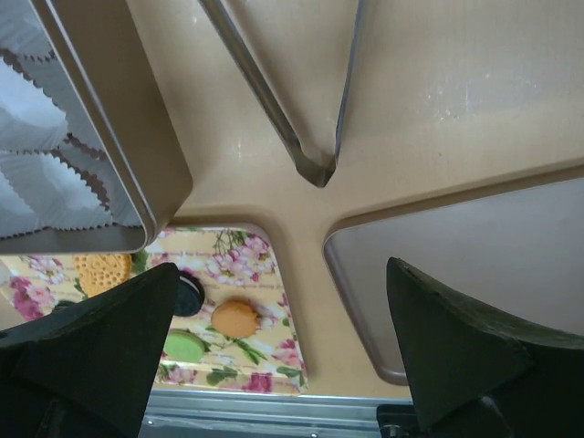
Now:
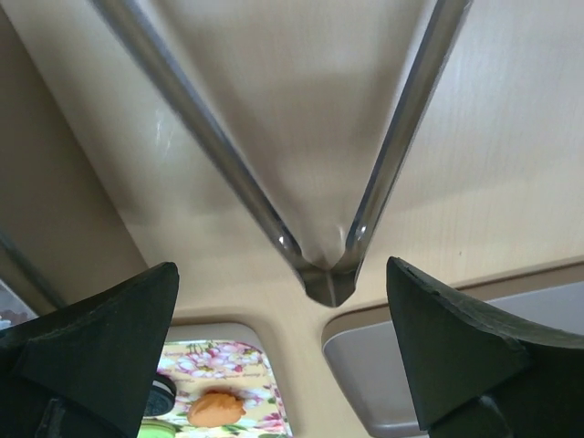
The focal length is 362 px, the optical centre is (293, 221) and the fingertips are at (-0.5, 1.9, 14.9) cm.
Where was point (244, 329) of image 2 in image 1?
[257, 228]
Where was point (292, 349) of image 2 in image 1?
[300, 260]
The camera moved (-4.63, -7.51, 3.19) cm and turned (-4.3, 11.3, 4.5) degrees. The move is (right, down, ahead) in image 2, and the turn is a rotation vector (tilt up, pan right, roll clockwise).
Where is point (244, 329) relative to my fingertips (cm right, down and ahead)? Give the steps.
In image 1: (257, 228)
Lens distortion: small
Corrected for the turn = (257, 228) rotated by (4.3, -11.3, -4.5) degrees = (182, 206)
Shift in y = 206 - 329 = -123 px
Pixels from centre = 206 - 221 = -15 px
Depth = (focal length * move down - pixels from centre * move ahead) / shift = (362 * (-7.51) - (-15) * 3.19) / (-123) = (-2718.62 - (-47.85)) / (-123) = -2670.77 / (-123) = 21.7 cm
Right of the camera = (x - centre x) * depth / focal length = (244 - 293) * 21.7 / 362 = -2.9 cm
Down from the camera = (y - centre y) * depth / focal length = (329 - 221) * 21.7 / 362 = 6.5 cm
From the fingertips = (right, down, depth) - fingertips = (-2.9, 6.5, 21.7) - (-0.5, 1.9, 14.9) = (-2.4, 4.6, 6.8) cm
Between the fingers? no
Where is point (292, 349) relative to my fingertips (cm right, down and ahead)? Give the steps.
In image 1: (300, 260)
Lens distortion: small
Corrected for the turn = (300, 260) rotated by (4.3, -11.3, -4.5) degrees = (230, 235)
Shift in y = 235 - 349 = -114 px
Pixels from centre = 235 - 221 = 14 px
Depth = (focal length * move down - pixels from centre * move ahead) / shift = (362 * (-7.51) - 14 * 3.19) / (-114) = (-2718.62 - 44.66) / (-114) = -2763.28 / (-114) = 24.2 cm
Right of the camera = (x - centre x) * depth / focal length = (292 - 293) * 24.2 / 362 = -0.1 cm
Down from the camera = (y - centre y) * depth / focal length = (349 - 221) * 24.2 / 362 = 8.6 cm
From the fingertips = (right, down, depth) - fingertips = (-0.1, 8.6, 24.2) - (-0.5, 1.9, 14.9) = (0.4, 6.7, 9.3) cm
Between the fingers? no
